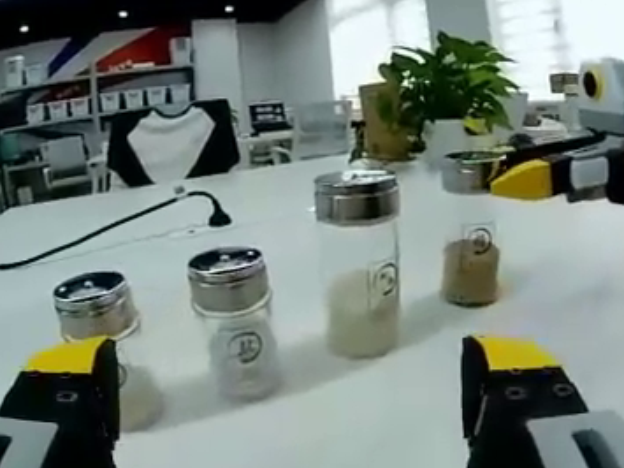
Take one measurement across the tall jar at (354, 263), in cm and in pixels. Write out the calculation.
Physical span ~ 4.9 cm
Endpoints: (323, 264), (398, 263)
Apparent span = sqrt((398 - 323)**2 + (264 - 263)**2) = 75 px
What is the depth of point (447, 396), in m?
0.179
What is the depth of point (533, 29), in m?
2.001
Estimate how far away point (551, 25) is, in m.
1.866
